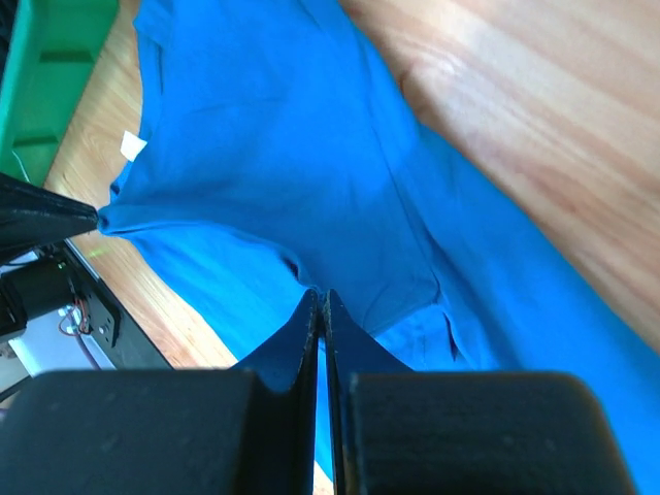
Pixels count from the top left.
### distance camera pixel (130, 40)
A: 28.1 centimeters
B: 13.7 centimeters
C: 6.6 centimeters
A

### Order pixel (265, 225) and pixel (54, 158) by distance to the camera: which is closest?
A: pixel (265, 225)
B: pixel (54, 158)
A

### Measure the straight-line distance from pixel (265, 225) to pixel (552, 69).
A: 15.2 centimeters
B: 31.3 centimeters
A

### Tell me the distance between the camera and pixel (91, 63).
A: 48.6 centimeters
B: 19.3 centimeters
C: 12.1 centimeters
D: 30.6 centimeters
D

